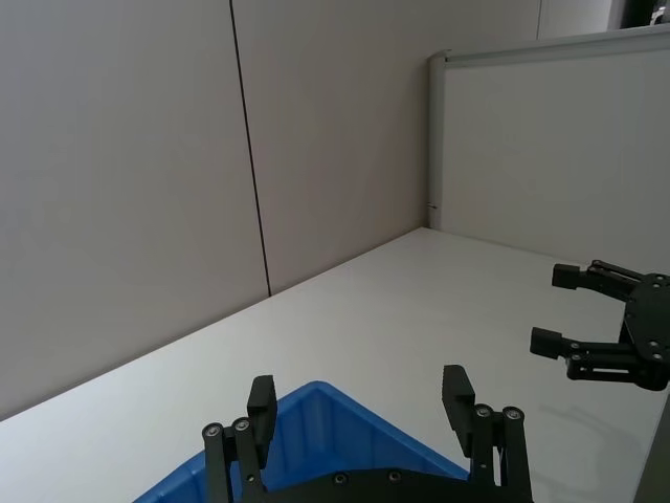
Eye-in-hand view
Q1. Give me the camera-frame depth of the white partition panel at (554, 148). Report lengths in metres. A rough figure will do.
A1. 0.69 m, roughly.

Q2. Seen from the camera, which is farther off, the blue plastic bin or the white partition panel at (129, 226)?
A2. The white partition panel is the more distant one.

